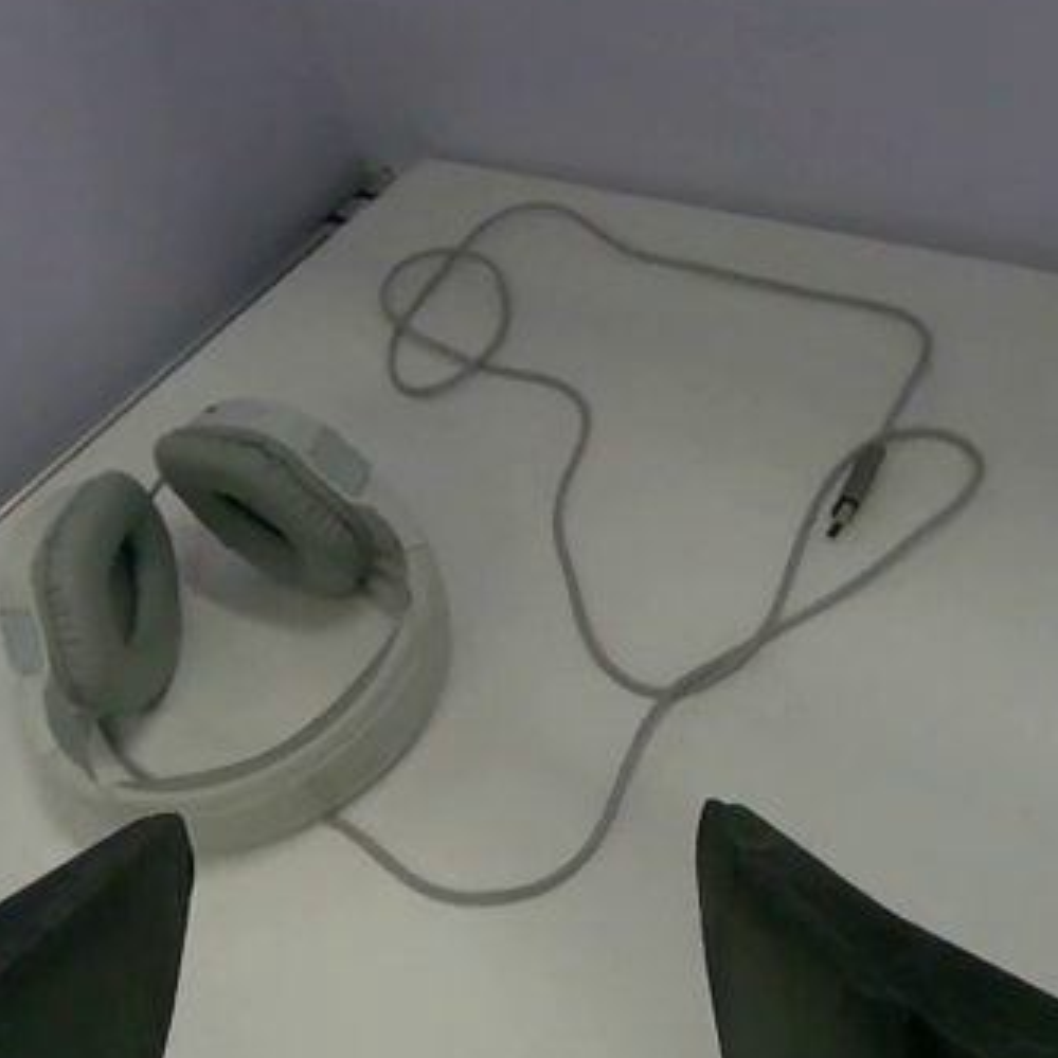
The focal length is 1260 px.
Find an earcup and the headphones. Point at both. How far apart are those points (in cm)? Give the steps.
Earcup: pixel (109, 605), depth ≈ 55.0 cm
Headphones: pixel (271, 478), depth ≈ 51.8 cm
Difference in the image plane ≈ 9.2 cm
Depth difference = 55.0 − 51.8 = 3.2 cm
Straight-line distance = √(difference in the image plane² + depth difference²) = √(9.2² + 3.2²) = 9.7 cm
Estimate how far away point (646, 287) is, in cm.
66.6
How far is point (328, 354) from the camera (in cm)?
71.6
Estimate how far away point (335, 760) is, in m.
0.480
